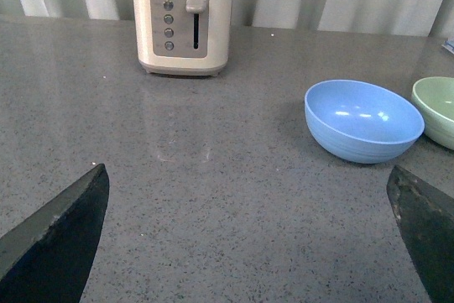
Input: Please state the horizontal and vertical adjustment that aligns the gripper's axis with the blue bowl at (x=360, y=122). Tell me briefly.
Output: You'd move 186 millimetres to the right and 169 millimetres down.
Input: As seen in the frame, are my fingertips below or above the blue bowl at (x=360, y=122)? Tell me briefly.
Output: The fingertips appear below the blue bowl at (x=360, y=122) in the frame.
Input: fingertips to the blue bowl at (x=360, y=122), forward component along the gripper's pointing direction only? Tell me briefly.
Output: The blue bowl: 294 millimetres.
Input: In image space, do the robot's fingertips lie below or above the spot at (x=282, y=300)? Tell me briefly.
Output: The robot's fingertips appear above the spot at (x=282, y=300) in the frame.
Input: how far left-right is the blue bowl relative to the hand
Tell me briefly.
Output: It comes to 186 millimetres to the right.
